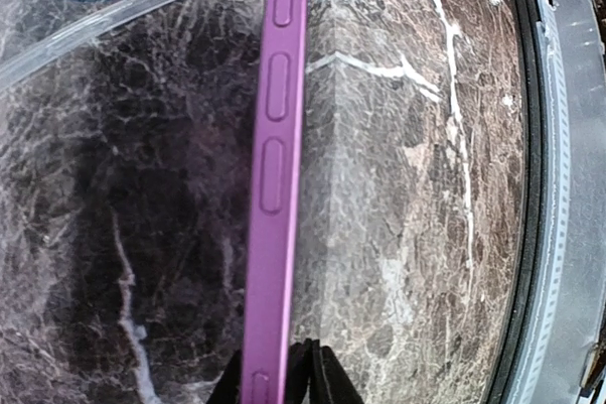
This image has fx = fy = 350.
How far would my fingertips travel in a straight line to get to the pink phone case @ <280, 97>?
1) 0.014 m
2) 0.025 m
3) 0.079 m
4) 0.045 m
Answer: 3
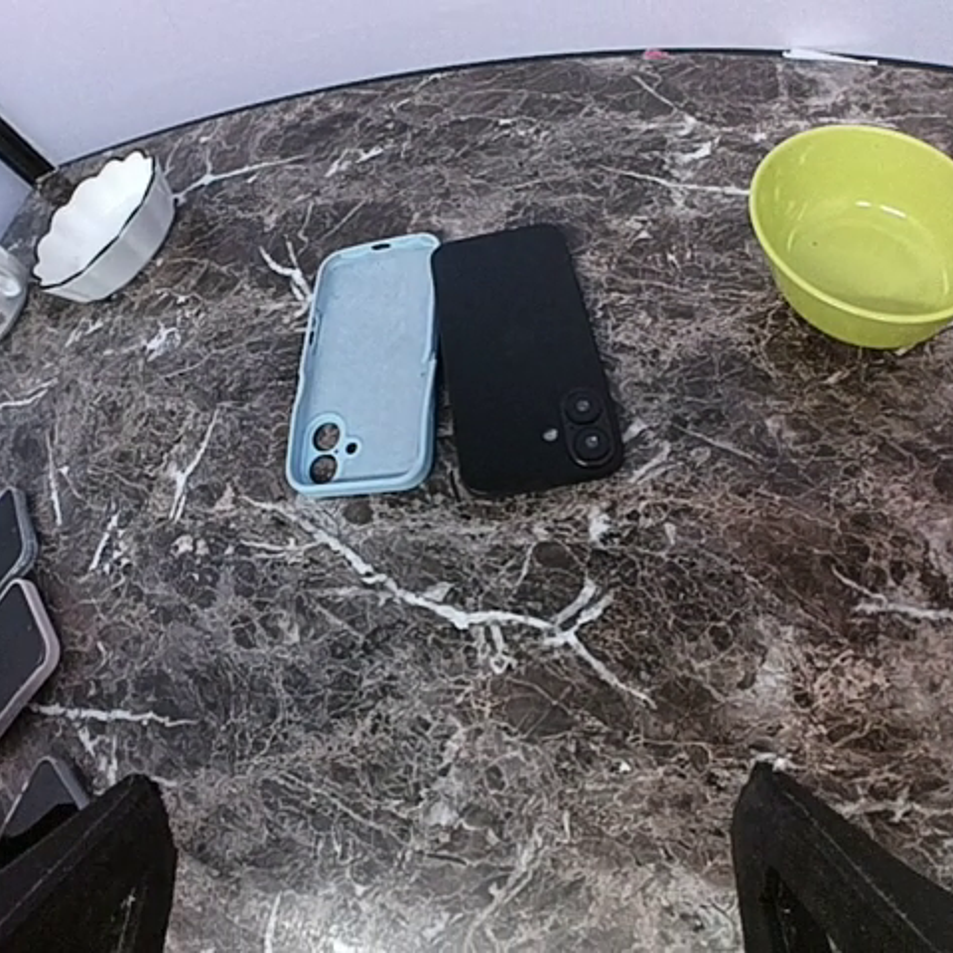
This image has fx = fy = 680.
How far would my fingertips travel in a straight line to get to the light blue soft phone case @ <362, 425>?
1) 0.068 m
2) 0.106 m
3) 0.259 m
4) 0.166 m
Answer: 3
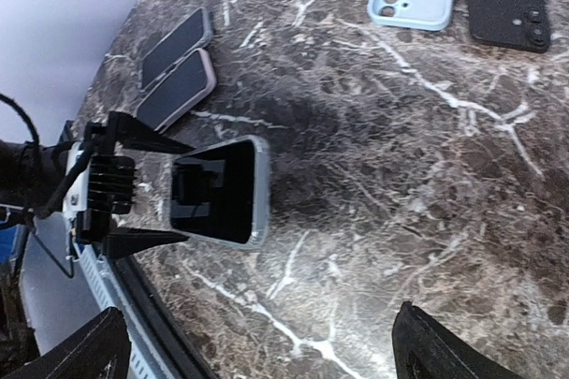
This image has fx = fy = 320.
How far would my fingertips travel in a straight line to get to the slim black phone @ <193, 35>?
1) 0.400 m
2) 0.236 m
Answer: 1
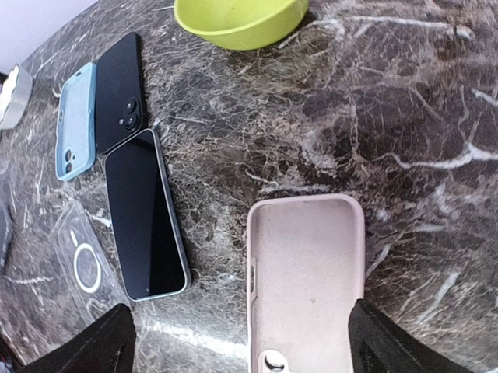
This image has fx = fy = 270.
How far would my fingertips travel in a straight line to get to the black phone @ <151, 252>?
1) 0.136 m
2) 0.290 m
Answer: 1
